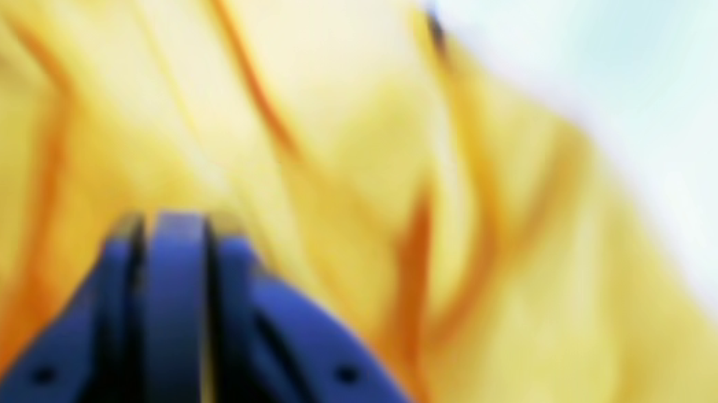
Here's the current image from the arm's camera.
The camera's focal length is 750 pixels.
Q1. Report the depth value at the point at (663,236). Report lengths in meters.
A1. 0.214 meters

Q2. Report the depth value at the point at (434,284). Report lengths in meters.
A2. 0.207 meters

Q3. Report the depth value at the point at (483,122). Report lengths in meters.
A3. 0.211 meters

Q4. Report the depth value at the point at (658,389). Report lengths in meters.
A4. 0.214 meters

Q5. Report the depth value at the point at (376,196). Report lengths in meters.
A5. 0.208 meters

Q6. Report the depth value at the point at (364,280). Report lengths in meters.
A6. 0.208 meters

